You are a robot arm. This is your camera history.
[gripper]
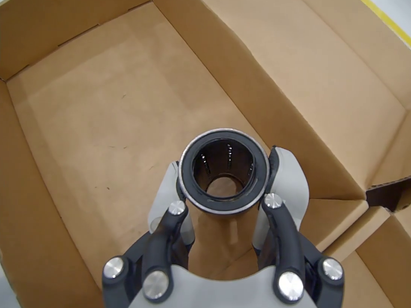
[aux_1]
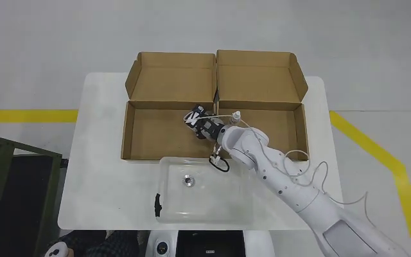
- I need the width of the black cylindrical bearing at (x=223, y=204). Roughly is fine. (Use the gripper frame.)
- Something like 2 in.
